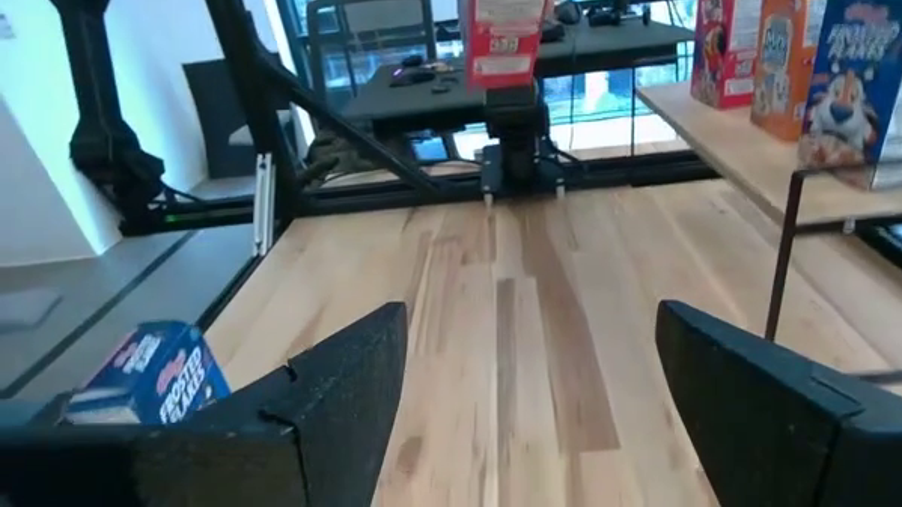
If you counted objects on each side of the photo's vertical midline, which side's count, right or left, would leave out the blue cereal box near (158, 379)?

Right.

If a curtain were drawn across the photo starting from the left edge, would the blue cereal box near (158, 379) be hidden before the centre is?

Yes.

